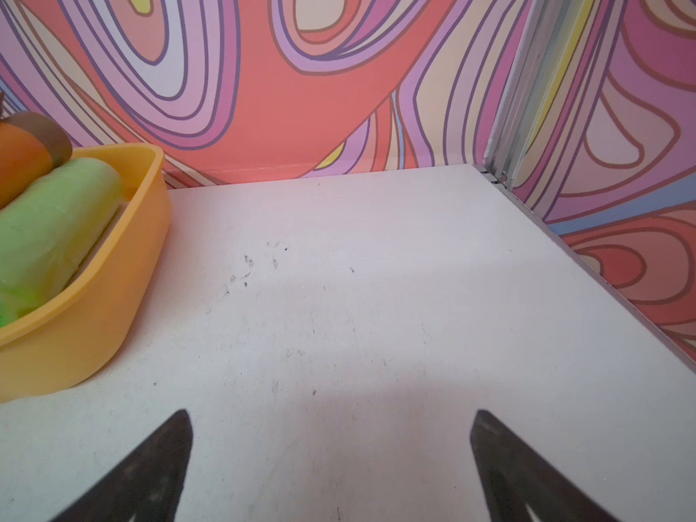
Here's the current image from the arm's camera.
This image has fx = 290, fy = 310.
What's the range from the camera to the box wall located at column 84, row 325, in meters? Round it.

approx. 0.16m

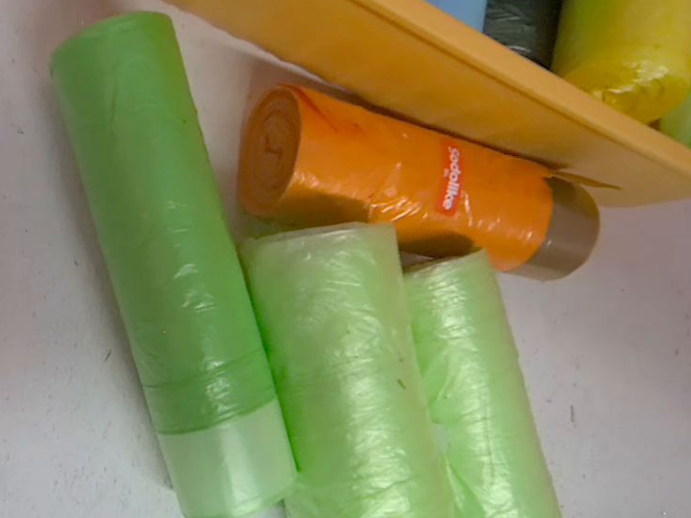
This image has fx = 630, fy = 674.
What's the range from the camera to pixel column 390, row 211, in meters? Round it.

approx. 0.24m

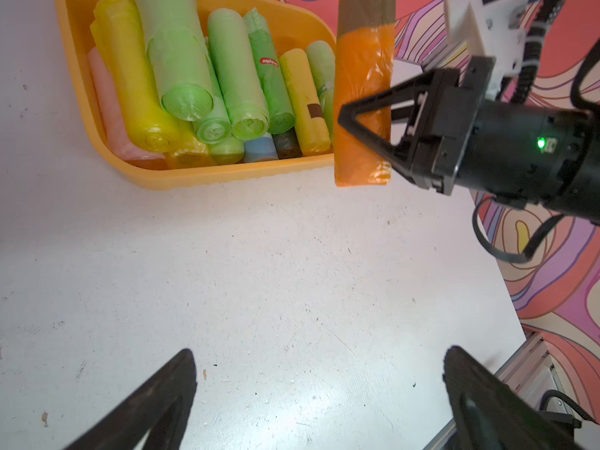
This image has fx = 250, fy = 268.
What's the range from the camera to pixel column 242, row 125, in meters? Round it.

approx. 0.30m

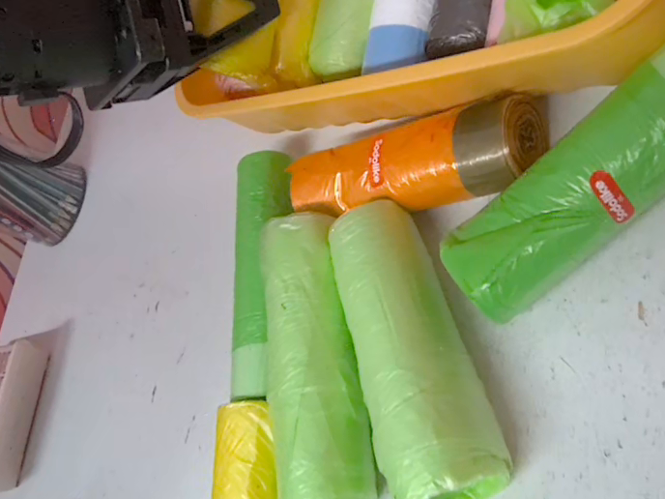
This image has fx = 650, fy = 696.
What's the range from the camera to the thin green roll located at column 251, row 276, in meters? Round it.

approx. 0.41m

